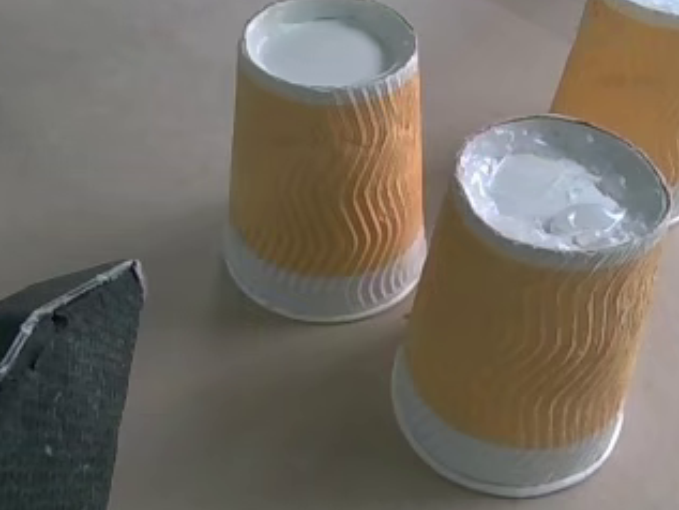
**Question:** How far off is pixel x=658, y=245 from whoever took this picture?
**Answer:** approximately 0.209 metres

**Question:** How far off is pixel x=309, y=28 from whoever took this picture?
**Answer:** approximately 0.254 metres

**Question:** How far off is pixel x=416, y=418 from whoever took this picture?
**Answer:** approximately 0.249 metres

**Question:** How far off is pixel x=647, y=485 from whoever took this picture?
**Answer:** approximately 0.238 metres

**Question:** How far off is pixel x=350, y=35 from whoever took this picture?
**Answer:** approximately 0.252 metres

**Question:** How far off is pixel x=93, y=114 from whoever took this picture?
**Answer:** approximately 0.352 metres

